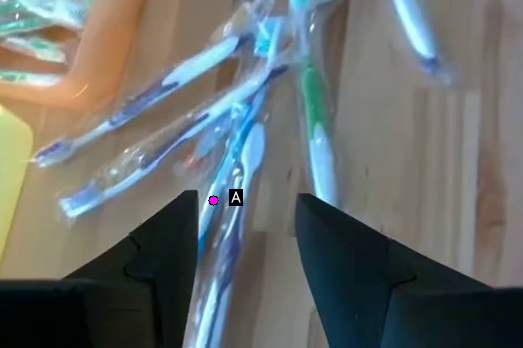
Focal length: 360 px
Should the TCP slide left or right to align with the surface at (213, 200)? left
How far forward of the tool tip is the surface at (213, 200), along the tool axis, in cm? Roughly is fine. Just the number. 11
